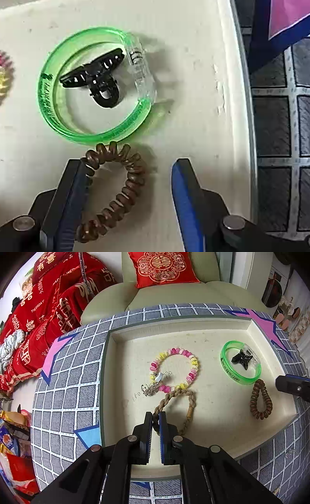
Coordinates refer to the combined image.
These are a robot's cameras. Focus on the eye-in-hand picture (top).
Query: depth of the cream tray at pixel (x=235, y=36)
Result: 15.0 cm
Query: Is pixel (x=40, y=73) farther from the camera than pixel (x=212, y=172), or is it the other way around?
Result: pixel (x=40, y=73)
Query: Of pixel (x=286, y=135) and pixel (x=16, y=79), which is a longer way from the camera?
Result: pixel (x=16, y=79)
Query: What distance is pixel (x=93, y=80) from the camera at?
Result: 17.1 cm
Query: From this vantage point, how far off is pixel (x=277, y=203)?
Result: 15.4 cm
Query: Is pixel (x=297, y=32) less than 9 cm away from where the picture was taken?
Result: nope
